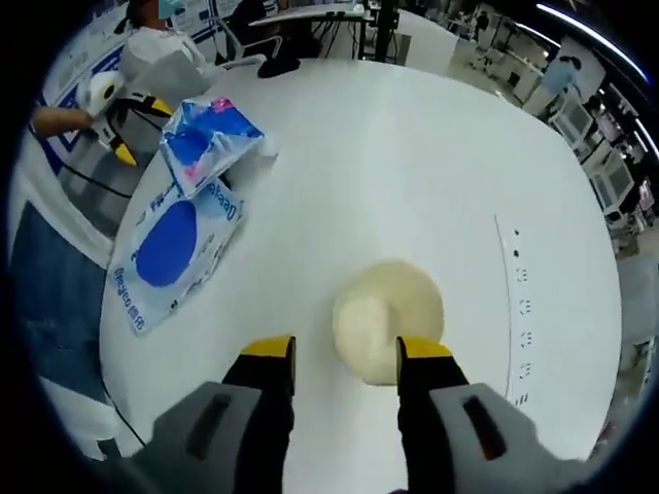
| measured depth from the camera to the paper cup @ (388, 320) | 11.2 cm |
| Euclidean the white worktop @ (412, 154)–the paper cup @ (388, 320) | 23.7 cm |
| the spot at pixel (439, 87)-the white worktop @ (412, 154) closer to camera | the white worktop @ (412, 154) |
